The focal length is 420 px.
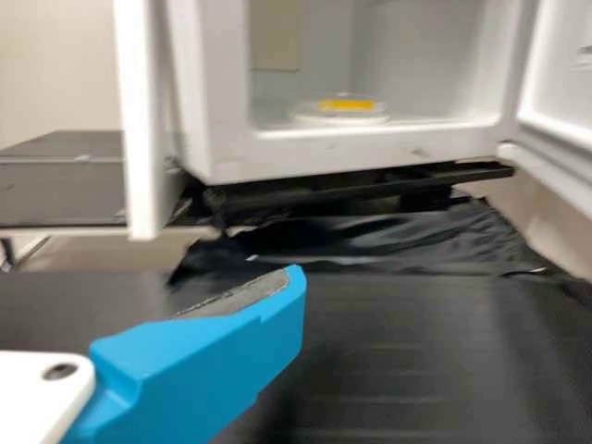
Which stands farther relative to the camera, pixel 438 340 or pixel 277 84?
pixel 277 84

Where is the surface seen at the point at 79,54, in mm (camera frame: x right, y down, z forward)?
(-395, -305, 763)

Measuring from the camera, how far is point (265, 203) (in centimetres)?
31.6

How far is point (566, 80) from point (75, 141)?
634 mm

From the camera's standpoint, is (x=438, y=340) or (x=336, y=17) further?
(x=336, y=17)

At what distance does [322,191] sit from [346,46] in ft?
1.120

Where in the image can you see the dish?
(344, 111)

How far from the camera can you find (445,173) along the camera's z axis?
1.313 feet

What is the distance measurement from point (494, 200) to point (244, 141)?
287mm

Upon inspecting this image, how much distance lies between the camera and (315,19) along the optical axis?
22.16 inches

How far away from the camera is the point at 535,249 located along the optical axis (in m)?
0.310

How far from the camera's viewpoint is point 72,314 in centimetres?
22.2

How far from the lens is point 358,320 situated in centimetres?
22.7

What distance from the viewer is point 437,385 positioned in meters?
0.183

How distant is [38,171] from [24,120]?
0.409 metres

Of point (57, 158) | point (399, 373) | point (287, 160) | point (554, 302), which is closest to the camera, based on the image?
point (399, 373)

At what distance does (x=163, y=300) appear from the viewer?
0.780ft

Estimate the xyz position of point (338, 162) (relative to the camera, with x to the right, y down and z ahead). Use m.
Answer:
(0.034, -0.048, 0.340)
